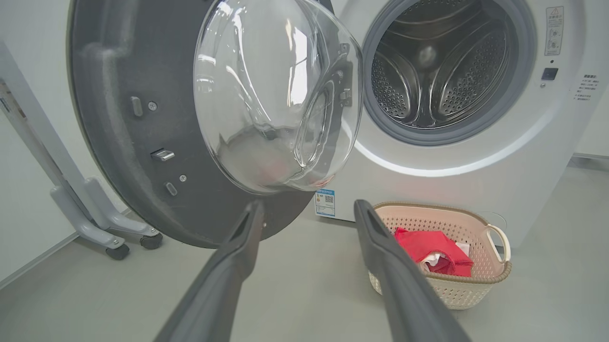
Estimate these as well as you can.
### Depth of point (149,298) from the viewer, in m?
0.499

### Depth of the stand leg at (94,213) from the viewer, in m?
0.707

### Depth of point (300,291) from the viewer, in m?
0.537

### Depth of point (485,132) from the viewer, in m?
0.496

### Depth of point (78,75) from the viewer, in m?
0.164

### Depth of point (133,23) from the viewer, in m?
0.169

